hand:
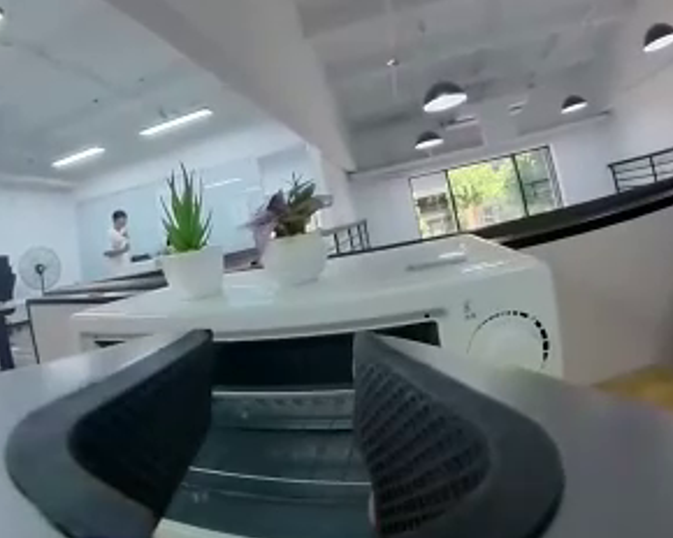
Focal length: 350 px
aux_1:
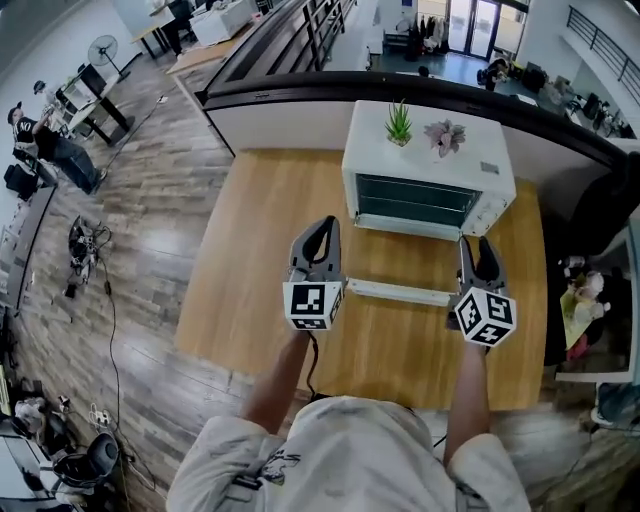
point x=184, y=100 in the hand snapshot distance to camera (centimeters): 447
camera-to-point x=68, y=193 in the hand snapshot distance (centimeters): 503
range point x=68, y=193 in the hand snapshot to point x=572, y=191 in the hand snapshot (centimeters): 858
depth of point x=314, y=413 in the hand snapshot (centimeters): 53
